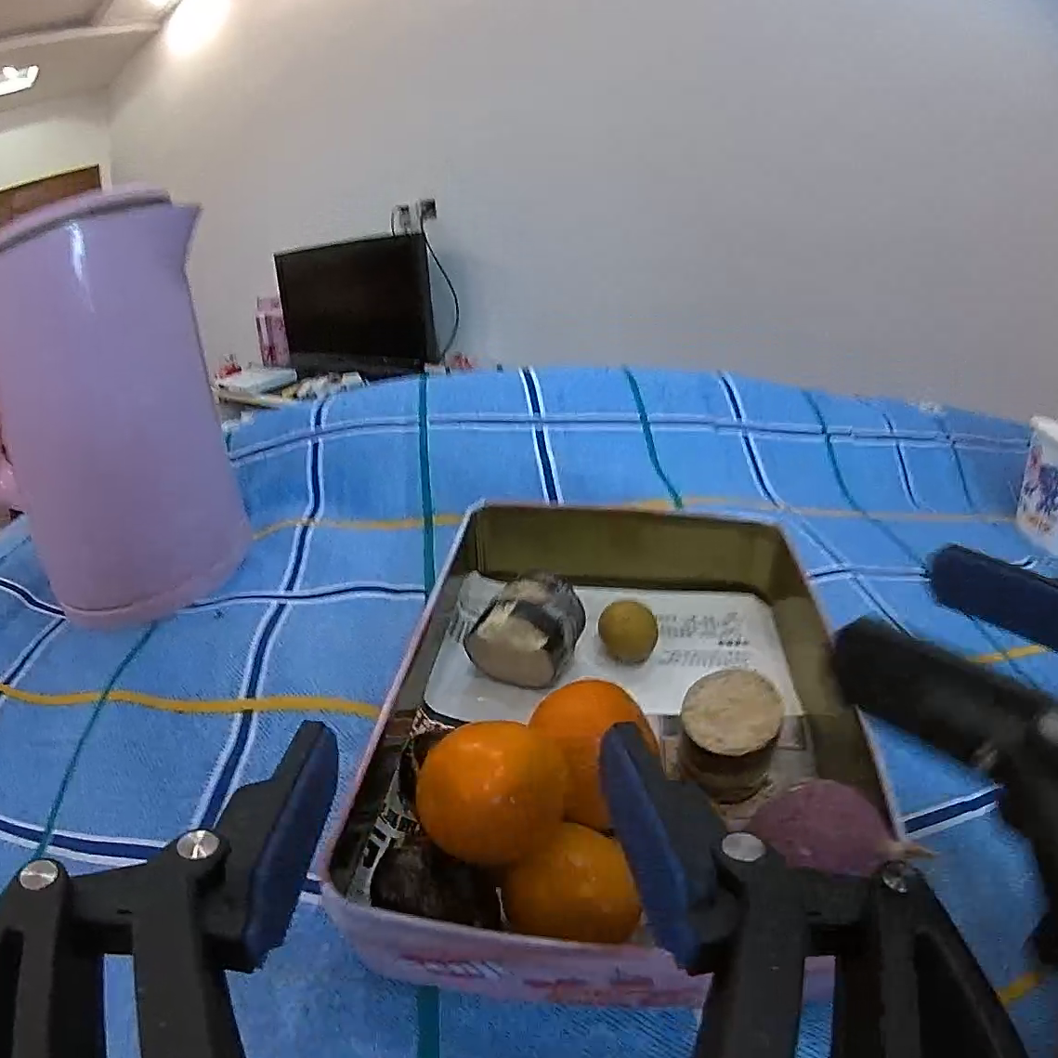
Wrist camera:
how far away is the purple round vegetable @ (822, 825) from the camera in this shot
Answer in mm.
111
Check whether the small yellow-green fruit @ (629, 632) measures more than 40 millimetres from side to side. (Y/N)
N
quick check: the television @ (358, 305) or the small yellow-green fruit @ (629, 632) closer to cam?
small yellow-green fruit
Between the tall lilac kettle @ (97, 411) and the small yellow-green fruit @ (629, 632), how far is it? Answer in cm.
26.7
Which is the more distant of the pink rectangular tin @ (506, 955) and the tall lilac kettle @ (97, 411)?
tall lilac kettle
